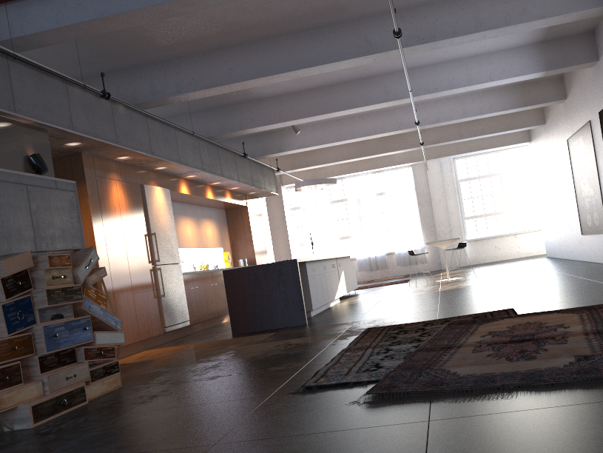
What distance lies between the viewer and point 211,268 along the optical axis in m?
14.7

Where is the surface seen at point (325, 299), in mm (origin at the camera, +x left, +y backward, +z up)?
(-443, -11762, -1316)

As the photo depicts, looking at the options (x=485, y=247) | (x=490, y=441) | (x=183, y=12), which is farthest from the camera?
(x=485, y=247)

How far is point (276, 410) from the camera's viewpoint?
154 inches

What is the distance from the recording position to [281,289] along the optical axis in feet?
31.2

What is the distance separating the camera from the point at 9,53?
21.2 feet

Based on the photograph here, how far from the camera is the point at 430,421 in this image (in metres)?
3.09

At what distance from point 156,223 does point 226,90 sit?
7.71 ft

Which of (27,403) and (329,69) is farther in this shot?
(329,69)

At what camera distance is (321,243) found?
23309mm

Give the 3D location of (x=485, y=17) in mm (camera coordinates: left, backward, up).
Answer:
(-2369, -8469, 2684)

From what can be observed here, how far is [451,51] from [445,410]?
28.5 feet

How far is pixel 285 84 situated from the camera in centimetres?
1142

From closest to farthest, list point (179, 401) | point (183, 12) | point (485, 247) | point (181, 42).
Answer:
point (179, 401), point (183, 12), point (181, 42), point (485, 247)

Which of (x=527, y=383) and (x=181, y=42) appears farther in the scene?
(x=181, y=42)

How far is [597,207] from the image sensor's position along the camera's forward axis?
486 inches

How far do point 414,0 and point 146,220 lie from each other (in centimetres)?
498

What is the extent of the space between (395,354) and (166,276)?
5.83 m

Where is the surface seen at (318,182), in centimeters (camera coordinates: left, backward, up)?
(-40, -1516, 101)

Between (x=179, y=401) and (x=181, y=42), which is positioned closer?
(x=179, y=401)

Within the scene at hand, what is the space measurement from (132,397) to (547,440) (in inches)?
144

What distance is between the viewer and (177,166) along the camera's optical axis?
34.6 feet

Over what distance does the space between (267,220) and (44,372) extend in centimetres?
1881
